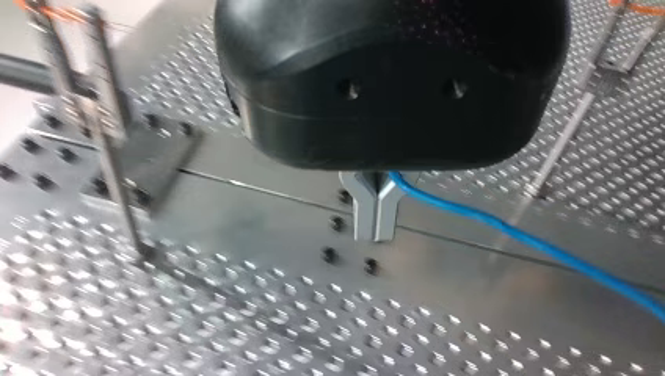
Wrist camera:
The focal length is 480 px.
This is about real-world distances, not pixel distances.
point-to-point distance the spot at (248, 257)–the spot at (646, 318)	0.28 m
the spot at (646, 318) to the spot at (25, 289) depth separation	0.05 m
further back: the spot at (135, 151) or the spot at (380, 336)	the spot at (135, 151)
